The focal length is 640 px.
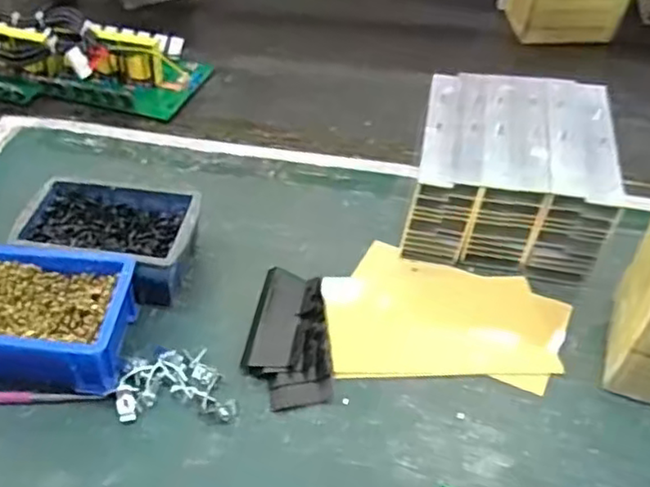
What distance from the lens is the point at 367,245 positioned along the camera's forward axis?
0.576 meters

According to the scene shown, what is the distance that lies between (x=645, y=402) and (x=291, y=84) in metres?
0.502

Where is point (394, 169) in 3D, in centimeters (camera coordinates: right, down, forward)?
(6.3, -6.9, 66.3)

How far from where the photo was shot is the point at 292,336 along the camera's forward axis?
482 millimetres

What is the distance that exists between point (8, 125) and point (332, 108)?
1.209 feet

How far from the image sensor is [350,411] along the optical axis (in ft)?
1.465

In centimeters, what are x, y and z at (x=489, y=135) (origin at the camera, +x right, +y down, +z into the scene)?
(12.7, -8.4, 56.5)

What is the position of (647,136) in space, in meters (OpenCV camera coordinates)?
(0.311, -0.101, 0.730)

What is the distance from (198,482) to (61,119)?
0.493m

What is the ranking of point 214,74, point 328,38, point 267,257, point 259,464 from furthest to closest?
point 328,38, point 214,74, point 267,257, point 259,464

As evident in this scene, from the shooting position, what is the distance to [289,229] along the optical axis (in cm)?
58.4

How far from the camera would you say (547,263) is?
0.551 metres

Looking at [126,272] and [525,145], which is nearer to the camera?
[126,272]

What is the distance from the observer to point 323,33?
3.181 ft

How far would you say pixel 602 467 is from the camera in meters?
0.436

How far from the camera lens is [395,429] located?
437 millimetres

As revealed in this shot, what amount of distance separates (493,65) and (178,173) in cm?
45.1

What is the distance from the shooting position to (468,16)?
0.948 meters

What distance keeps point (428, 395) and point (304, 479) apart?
11.2cm

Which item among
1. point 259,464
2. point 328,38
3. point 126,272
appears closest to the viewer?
point 259,464

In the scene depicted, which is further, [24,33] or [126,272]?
[24,33]

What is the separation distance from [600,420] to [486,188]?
0.594 ft

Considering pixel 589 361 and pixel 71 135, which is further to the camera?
pixel 71 135
